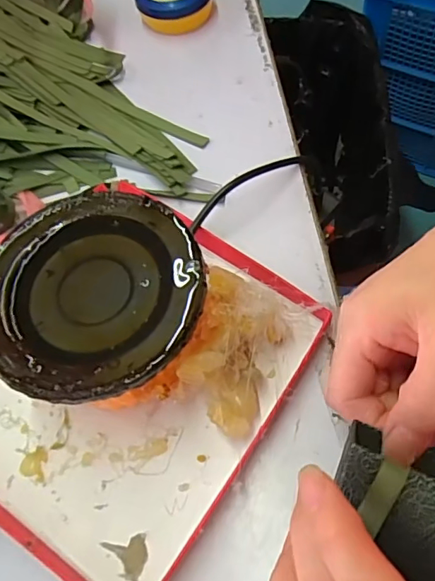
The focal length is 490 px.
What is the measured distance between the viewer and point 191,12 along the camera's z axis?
1.487 ft

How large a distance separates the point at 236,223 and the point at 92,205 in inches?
4.64

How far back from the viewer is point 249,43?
1.480 feet

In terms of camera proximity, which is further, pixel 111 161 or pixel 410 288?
pixel 111 161

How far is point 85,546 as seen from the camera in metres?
0.288

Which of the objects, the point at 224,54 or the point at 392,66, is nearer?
the point at 224,54

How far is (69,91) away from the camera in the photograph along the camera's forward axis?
0.440m

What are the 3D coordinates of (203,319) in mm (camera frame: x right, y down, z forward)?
(-6, 14, 276)

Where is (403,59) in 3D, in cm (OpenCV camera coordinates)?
(38.9, -48.3, 95.3)

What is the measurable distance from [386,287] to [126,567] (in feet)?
0.656

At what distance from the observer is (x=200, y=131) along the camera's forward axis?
0.413 metres

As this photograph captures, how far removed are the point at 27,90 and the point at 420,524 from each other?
0.439m

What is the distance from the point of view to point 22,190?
0.409 meters

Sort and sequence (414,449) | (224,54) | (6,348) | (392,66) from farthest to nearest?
1. (392,66)
2. (224,54)
3. (6,348)
4. (414,449)

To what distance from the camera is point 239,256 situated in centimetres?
34.2

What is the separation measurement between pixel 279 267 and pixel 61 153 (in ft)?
0.670

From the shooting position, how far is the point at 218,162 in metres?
0.399

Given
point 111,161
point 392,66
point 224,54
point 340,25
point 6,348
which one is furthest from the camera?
point 392,66

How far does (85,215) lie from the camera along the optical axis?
291 millimetres

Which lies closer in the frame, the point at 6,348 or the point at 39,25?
the point at 6,348

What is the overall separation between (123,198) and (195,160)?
12.7 centimetres

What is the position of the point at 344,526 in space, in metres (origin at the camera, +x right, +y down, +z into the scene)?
(0.043, 0.077, 0.167)

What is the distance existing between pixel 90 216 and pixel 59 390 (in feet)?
0.321
